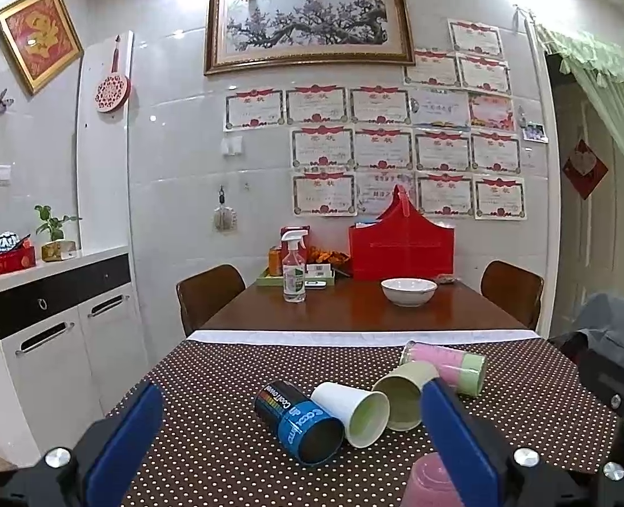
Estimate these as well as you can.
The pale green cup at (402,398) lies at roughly 44 centimetres from the camera.
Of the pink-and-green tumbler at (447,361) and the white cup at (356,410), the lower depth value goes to the white cup.
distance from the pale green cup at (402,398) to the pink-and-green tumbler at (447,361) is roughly 11 centimetres
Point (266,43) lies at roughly 145 centimetres from the camera.
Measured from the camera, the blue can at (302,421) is 35 centimetres away.
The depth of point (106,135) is 155 centimetres.
